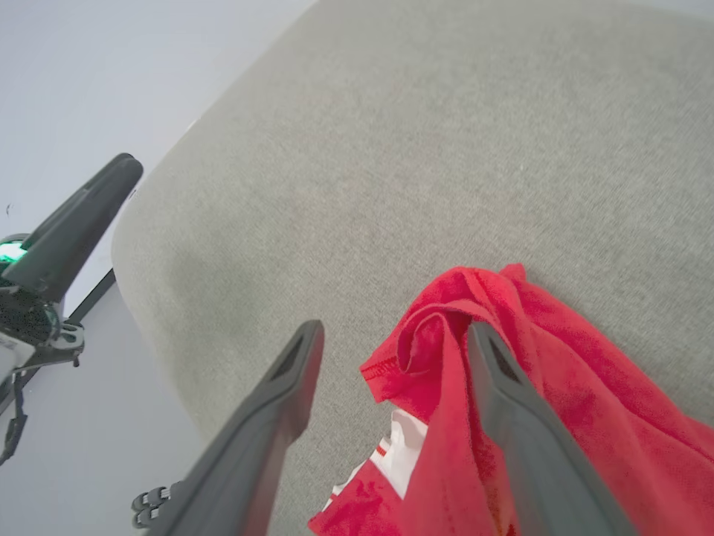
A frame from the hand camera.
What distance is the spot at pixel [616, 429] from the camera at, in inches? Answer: approx. 5.0 inches
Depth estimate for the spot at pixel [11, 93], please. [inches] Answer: approx. 25.5 inches
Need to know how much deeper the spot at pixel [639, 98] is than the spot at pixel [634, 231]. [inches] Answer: approx. 1.4 inches
